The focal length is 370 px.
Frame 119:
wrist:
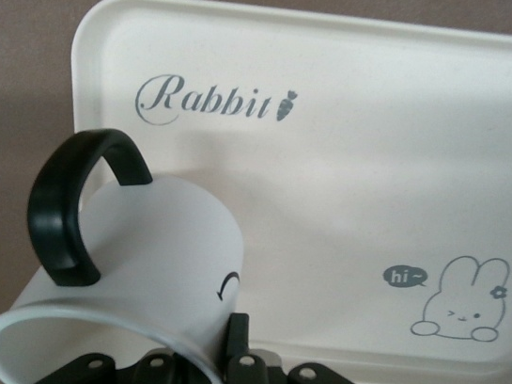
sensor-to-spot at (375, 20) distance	182 millimetres
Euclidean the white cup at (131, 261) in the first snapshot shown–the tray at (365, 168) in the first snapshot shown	136 millimetres
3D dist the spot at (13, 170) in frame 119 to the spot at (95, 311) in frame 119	144 millimetres
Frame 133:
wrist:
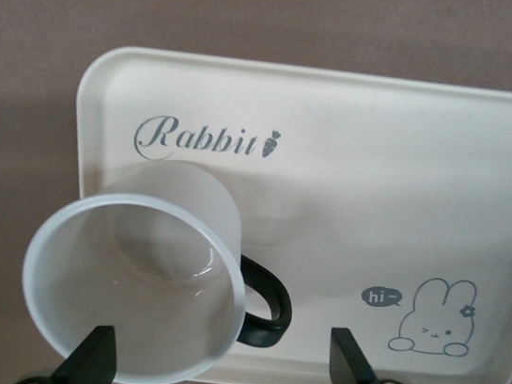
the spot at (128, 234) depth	230 millimetres
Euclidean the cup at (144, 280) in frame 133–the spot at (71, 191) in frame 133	74 millimetres
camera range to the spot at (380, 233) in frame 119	219 millimetres
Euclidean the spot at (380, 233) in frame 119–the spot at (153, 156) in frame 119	140 millimetres
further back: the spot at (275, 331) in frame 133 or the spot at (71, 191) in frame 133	the spot at (71, 191) in frame 133
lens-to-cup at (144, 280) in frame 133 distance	231 millimetres
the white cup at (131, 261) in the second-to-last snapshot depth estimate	134 millimetres
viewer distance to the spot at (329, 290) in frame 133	246 millimetres
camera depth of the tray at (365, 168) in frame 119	207 millimetres
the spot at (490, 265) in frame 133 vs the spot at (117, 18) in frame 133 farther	the spot at (490, 265) in frame 133
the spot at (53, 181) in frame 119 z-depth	109 millimetres
